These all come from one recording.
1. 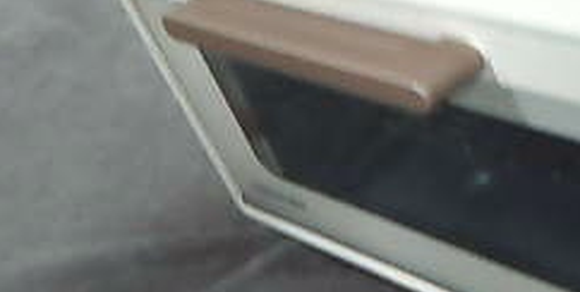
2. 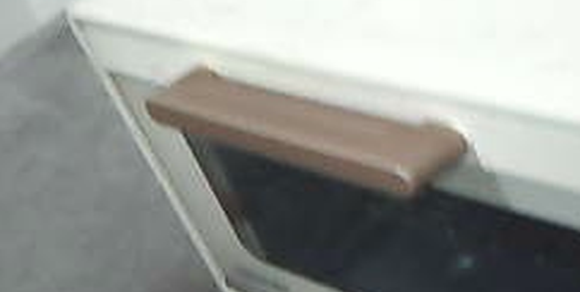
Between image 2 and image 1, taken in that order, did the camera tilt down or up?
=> Down
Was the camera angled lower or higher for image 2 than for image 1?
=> Higher
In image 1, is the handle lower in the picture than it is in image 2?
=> No
